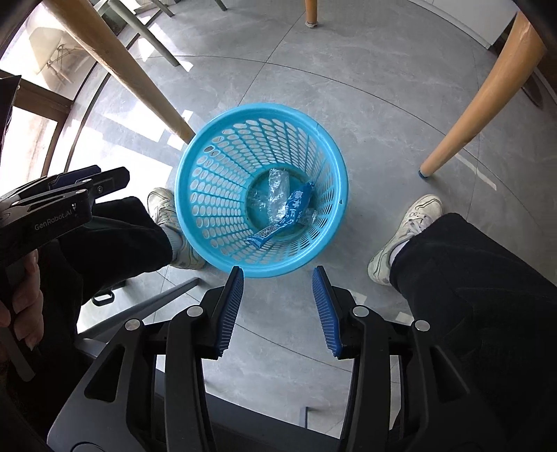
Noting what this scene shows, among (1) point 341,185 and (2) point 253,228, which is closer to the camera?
(1) point 341,185

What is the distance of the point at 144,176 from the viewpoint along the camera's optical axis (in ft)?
2.08

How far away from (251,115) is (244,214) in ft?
0.93

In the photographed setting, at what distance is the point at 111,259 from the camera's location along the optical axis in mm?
289

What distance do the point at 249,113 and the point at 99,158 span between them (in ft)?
2.82

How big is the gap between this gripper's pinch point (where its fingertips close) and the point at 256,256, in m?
0.24

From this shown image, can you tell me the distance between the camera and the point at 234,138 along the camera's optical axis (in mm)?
376

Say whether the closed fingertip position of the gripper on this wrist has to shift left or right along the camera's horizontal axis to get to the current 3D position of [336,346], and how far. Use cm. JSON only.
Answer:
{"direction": "right", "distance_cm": 2.1}

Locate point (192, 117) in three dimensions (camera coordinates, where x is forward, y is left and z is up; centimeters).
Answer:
(61.0, 27.9, 33.8)

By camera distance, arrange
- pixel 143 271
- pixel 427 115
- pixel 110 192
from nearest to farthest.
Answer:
1. pixel 110 192
2. pixel 143 271
3. pixel 427 115

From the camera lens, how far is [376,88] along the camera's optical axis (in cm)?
51.4

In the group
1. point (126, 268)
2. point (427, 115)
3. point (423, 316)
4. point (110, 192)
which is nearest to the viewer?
point (110, 192)

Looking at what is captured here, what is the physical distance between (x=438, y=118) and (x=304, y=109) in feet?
1.45

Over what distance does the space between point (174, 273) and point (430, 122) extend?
36.57 inches

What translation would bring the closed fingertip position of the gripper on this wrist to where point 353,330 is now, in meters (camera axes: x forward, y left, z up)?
(-0.057, -0.029, -0.006)

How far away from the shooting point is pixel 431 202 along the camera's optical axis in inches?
17.33

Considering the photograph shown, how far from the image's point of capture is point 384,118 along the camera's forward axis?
510mm

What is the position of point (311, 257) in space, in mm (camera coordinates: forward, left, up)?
(288, -46, -51)

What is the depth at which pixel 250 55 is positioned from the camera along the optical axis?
1.926 ft

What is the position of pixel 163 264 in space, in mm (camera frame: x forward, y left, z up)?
(445, 267, -103)

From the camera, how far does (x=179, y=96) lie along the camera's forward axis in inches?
24.65

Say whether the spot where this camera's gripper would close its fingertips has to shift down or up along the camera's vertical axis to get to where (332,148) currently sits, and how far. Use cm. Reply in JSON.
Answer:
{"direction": "up", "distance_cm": 13.7}

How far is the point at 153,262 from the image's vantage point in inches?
16.10

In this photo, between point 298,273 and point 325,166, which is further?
point 298,273

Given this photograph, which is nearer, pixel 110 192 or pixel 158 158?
pixel 110 192

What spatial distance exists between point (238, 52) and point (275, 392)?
3.885ft

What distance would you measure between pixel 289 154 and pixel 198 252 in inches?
11.16
